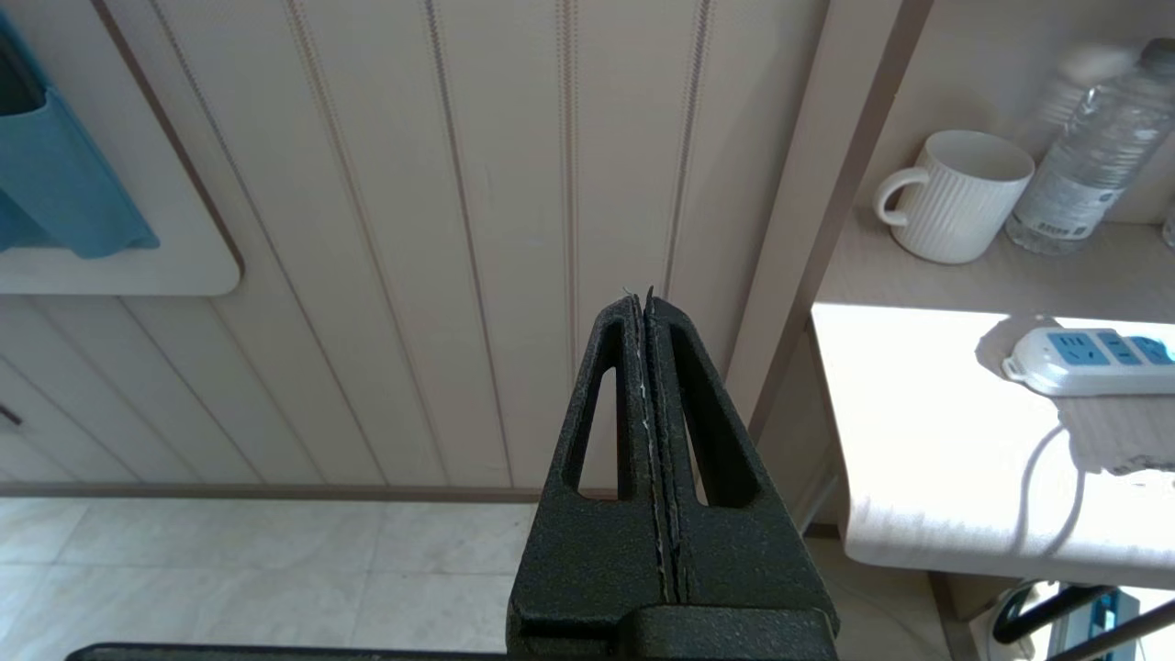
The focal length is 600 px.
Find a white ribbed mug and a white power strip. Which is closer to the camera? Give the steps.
White ribbed mug: pixel (968, 175), depth ~ 48.7 cm
White power strip: pixel (1067, 361), depth ~ 44.1 cm
Comparison: 44.1 < 48.7
Closer to the camera: white power strip
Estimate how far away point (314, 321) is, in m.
0.79
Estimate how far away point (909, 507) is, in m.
0.40
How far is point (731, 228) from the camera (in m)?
0.67
